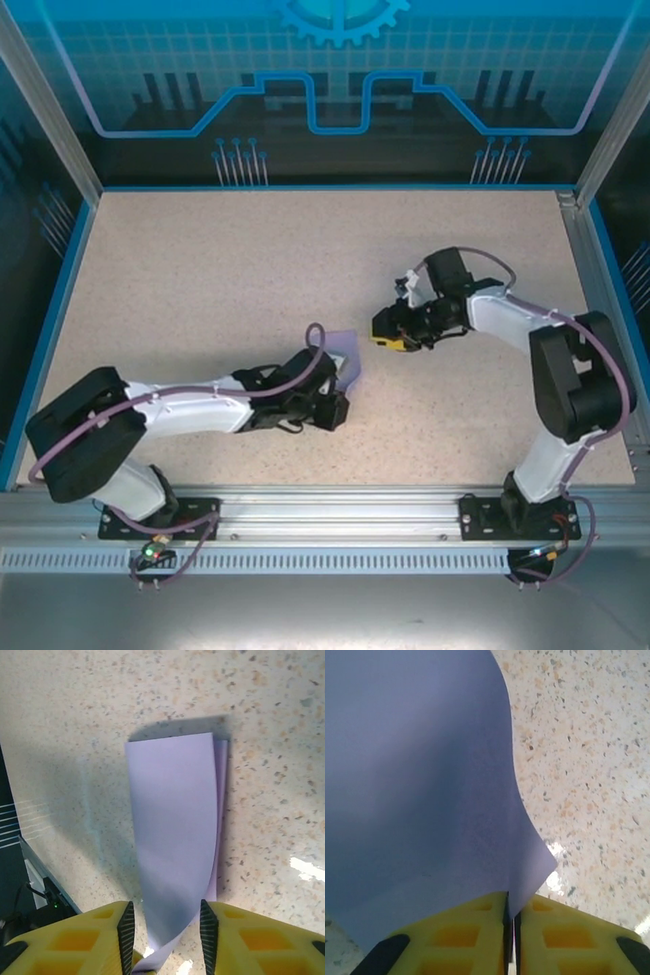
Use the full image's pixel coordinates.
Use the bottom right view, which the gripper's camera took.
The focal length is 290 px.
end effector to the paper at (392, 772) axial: 2.9cm
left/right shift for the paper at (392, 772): 4.4cm to the left
